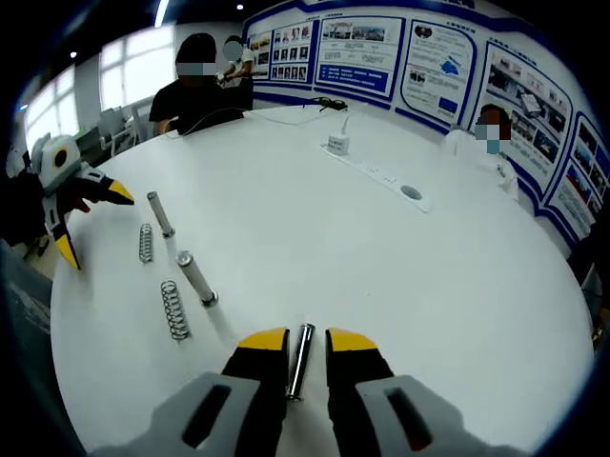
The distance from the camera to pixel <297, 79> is 2.391 meters.
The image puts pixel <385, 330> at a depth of 0.144 meters.
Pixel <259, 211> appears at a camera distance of 0.232 meters.
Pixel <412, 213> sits 0.263 meters from the camera.
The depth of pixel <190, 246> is 0.186 meters.
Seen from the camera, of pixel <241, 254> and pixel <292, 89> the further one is pixel <292, 89>.
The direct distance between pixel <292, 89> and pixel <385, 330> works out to 3.463 meters.
